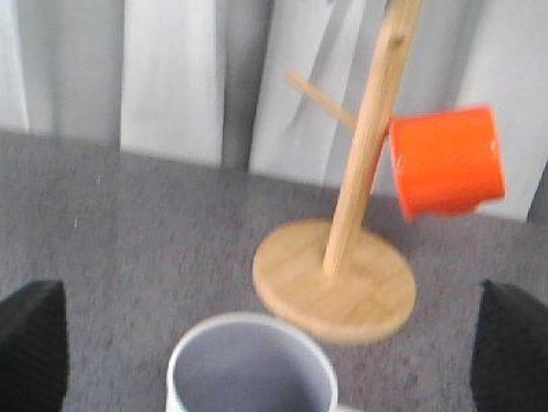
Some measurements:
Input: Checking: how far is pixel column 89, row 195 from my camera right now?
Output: 23.3 inches
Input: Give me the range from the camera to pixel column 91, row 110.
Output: 26.7 inches
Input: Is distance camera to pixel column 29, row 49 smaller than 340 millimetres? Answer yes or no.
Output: no
